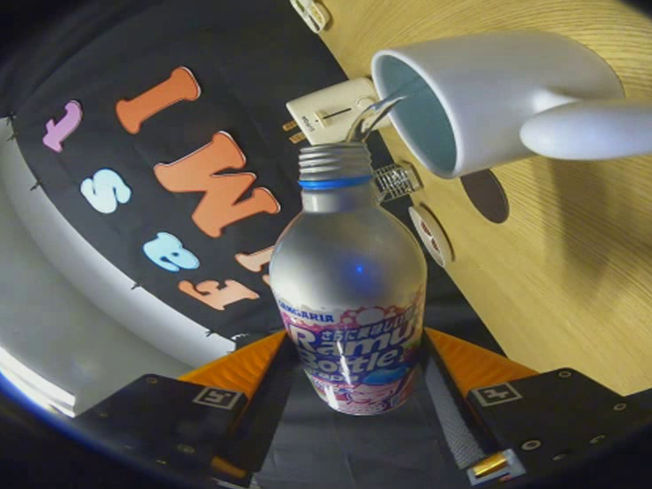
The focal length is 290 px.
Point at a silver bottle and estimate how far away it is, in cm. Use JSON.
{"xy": [346, 262], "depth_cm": 9.9}
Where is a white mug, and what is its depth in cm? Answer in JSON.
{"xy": [516, 98], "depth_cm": 8.4}
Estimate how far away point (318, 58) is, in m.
0.642
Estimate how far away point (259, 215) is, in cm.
100.8
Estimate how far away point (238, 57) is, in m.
0.593
